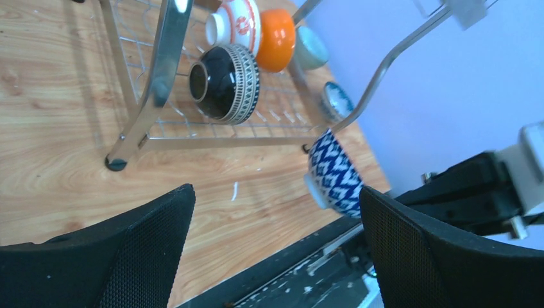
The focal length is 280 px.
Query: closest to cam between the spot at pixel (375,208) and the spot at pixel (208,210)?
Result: the spot at pixel (375,208)
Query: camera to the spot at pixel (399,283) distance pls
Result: 0.102 meters
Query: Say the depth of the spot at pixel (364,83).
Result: 0.884 meters
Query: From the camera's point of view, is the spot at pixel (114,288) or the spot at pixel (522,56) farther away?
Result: the spot at pixel (522,56)
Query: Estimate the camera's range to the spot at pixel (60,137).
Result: 0.300 meters
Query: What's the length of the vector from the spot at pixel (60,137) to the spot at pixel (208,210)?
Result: 0.190 meters
